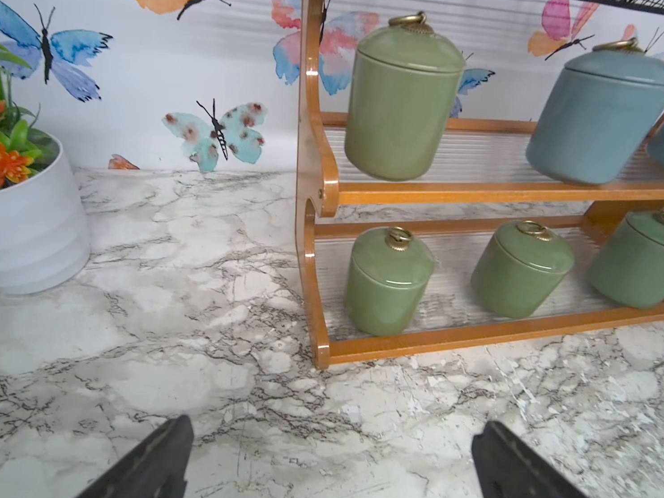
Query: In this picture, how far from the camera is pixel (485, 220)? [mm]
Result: 461 mm
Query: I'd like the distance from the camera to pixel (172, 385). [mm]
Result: 257 mm
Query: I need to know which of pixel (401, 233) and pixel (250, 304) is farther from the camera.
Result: Pixel (250, 304)
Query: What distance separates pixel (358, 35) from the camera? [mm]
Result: 431 mm
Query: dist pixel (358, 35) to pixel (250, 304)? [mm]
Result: 372 mm
